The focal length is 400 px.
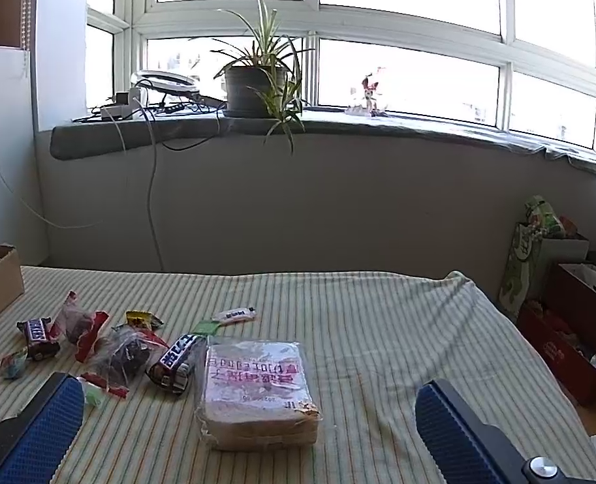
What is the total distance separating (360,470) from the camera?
0.24 metres

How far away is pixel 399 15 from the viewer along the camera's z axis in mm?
1426

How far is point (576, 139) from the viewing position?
1691 millimetres

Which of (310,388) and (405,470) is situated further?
(310,388)

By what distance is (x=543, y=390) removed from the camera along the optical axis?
31.2cm

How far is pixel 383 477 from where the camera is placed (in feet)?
0.77

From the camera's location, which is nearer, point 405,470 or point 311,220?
point 405,470

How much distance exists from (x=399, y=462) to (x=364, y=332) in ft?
0.57

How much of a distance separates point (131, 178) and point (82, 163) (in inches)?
4.90

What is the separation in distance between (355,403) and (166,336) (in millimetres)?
203

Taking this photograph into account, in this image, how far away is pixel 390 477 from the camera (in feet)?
0.77

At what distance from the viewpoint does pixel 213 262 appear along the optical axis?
87.6cm

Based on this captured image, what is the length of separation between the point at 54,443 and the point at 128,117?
0.90 metres

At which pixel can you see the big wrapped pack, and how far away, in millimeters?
(259,398), 256 millimeters

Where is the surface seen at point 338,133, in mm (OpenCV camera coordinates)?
(88, -226, 816)

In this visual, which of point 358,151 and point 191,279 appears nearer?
point 191,279

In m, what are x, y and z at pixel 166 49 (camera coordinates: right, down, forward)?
(-0.497, -0.775, 1.398)

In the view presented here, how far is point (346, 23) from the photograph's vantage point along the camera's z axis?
1.42 meters
